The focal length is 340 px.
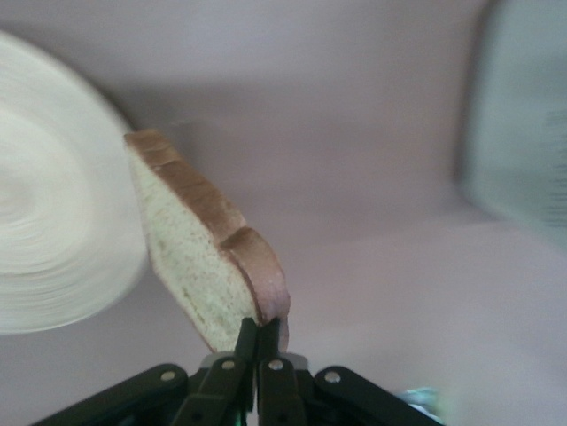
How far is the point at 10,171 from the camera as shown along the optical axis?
31.9cm

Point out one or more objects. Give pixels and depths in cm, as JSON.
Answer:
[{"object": "toaster", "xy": [523, 133], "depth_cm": 33.3}, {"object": "bread", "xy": [200, 244], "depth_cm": 16.3}, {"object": "plate", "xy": [53, 231], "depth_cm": 35.1}]

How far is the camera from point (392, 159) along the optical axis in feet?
1.34

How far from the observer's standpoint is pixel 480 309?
555 millimetres

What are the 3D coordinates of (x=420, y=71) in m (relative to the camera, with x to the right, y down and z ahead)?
(0.145, -0.154, 0.368)

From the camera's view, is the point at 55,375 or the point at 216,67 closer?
the point at 216,67

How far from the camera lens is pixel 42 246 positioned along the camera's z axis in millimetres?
353

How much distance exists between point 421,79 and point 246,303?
1.097 ft

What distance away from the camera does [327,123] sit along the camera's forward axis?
0.37 meters

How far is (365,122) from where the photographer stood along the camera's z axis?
381mm

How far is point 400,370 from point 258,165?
0.44 metres

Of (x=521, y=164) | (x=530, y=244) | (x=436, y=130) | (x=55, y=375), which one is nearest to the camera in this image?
(x=521, y=164)

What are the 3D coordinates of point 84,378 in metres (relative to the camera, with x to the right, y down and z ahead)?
(-0.270, 0.220, 0.455)

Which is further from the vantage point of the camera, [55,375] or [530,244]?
[530,244]

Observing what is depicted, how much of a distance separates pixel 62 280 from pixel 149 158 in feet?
0.88

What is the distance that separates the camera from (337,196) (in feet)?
1.36

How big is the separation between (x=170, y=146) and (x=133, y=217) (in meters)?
0.19

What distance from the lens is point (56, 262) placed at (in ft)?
1.18
